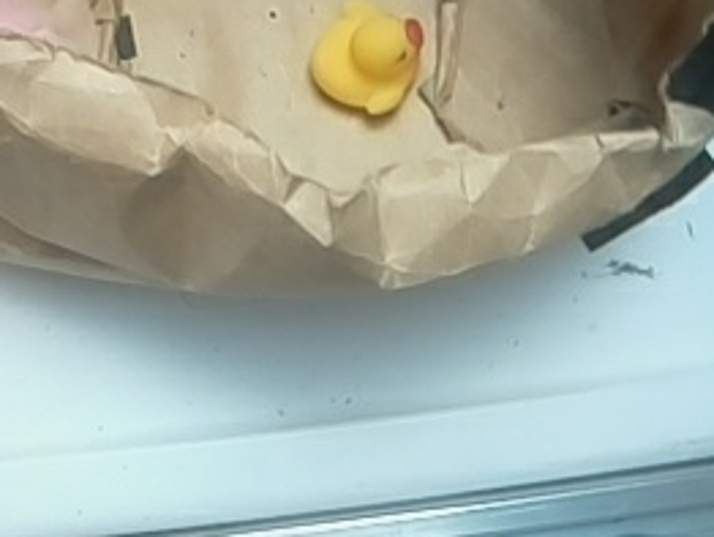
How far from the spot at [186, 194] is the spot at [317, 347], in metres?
0.13 metres

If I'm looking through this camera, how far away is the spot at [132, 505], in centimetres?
27 centimetres.

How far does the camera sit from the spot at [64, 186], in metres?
0.17 metres from the camera.

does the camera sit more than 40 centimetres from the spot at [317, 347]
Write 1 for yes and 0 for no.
0

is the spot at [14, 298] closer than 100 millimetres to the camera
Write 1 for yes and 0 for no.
0

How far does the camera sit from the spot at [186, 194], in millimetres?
The spot at [186, 194] sits about 168 millimetres away.

